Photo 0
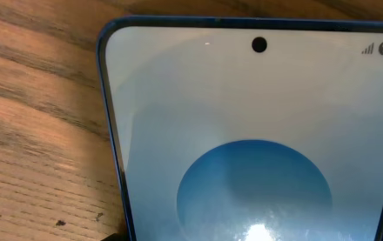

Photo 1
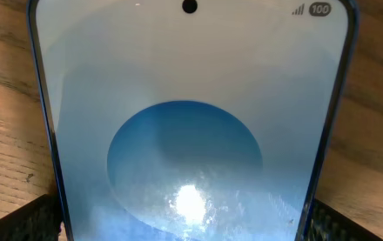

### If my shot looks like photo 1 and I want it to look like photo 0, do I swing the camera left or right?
Left.

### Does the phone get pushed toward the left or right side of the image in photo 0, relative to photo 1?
Right.

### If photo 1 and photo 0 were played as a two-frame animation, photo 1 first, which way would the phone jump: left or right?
Right.

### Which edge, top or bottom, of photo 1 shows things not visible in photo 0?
Bottom.

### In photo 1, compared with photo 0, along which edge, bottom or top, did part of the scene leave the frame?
Top.

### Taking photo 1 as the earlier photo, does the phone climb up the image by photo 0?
No.

